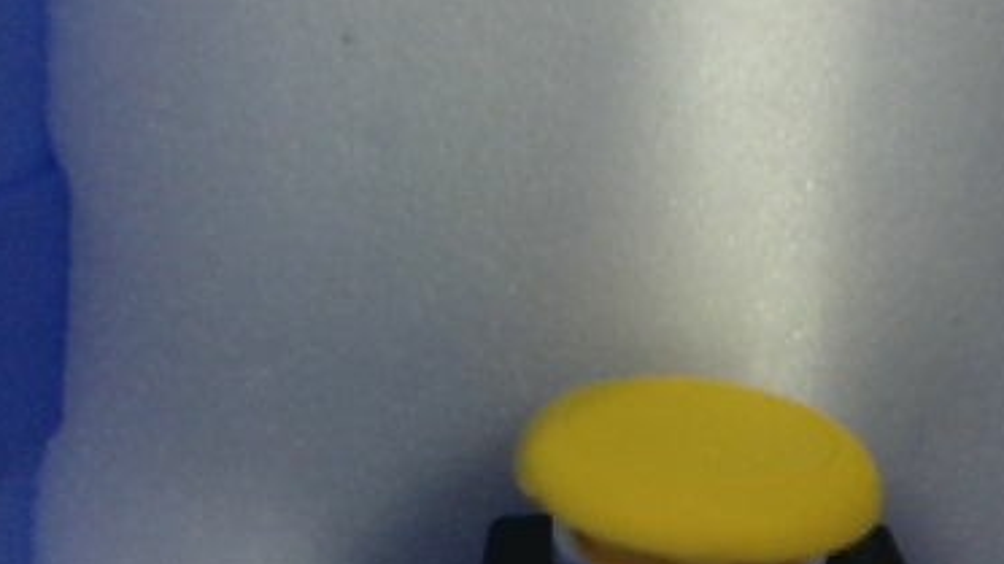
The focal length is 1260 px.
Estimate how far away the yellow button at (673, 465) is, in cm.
14.4
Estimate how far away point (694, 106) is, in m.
0.153
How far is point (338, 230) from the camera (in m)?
0.154
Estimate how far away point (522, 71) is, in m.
0.152
